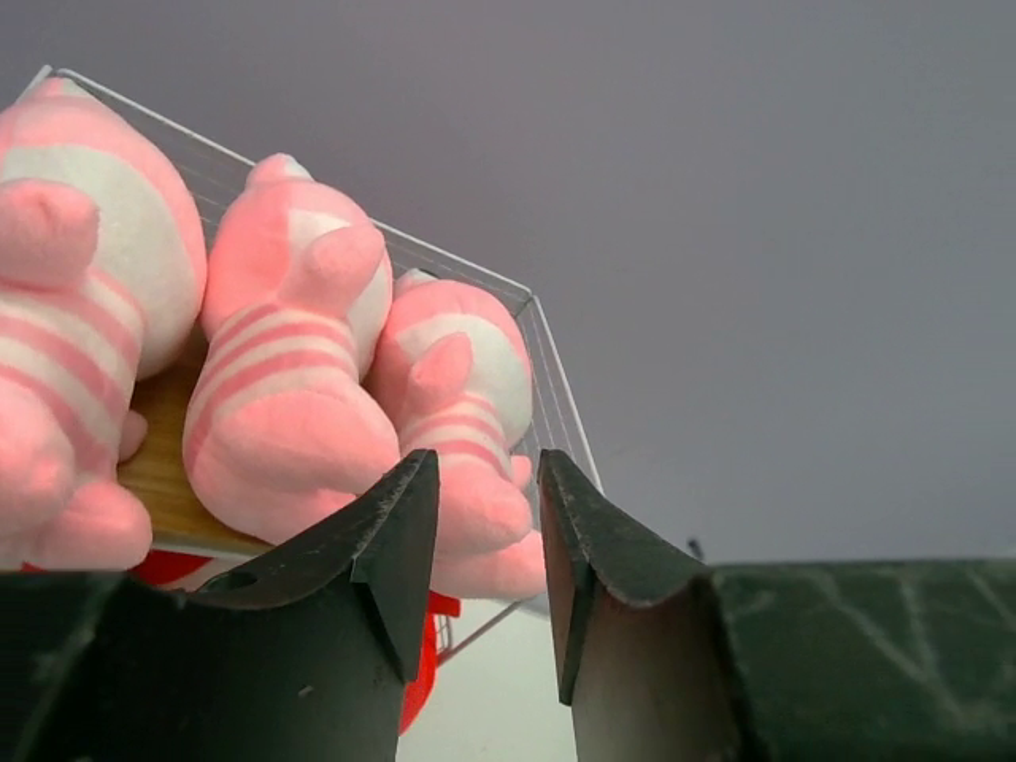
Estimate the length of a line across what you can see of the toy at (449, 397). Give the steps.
Actual size ≈ 16.4 cm
Edge pixels: (442, 279), (463, 596)
Size in pixels = √((463 - 442)² + (596 - 279)²) = 318 px
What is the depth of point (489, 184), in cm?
47.5
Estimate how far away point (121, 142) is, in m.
0.22
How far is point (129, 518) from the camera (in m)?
0.21
